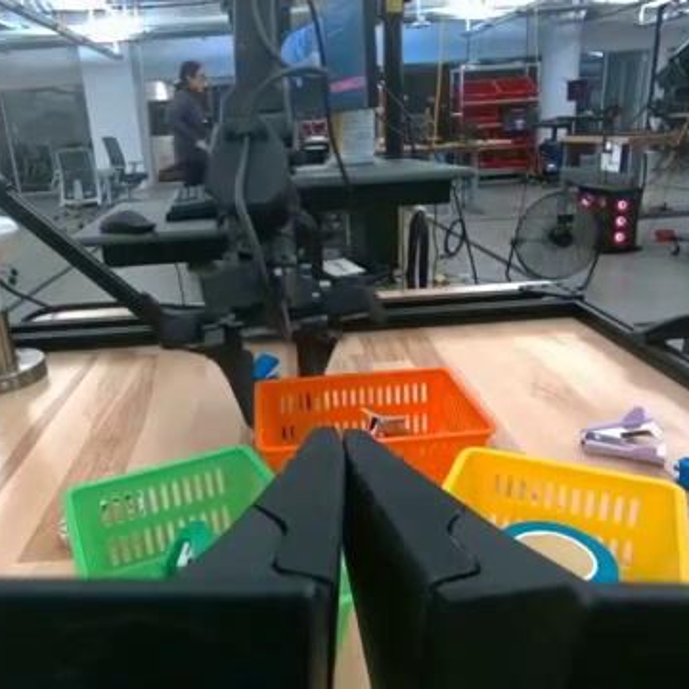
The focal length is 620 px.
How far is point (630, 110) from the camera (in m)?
3.914
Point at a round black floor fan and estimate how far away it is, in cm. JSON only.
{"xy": [555, 240], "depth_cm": 338.5}
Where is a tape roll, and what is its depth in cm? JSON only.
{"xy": [559, 542], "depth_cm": 33.1}
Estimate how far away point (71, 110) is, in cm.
397.0
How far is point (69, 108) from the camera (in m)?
3.964
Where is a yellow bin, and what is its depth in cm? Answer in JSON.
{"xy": [628, 508], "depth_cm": 32.8}
